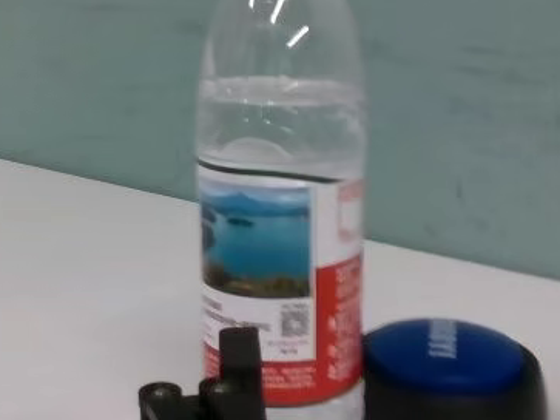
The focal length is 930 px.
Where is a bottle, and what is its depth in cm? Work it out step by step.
Position in the image: (280, 119)
Edges: (198, 163), (363, 163)
Span in the image = 363 - 198 = 165 px
Actual span ≈ 6.0 cm
Depth = focal length * actual span / span in the image = 930 * 6.0 / 165 = 33.8 cm
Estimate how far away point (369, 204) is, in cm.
67.0
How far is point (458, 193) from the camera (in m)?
0.62
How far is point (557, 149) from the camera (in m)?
0.57
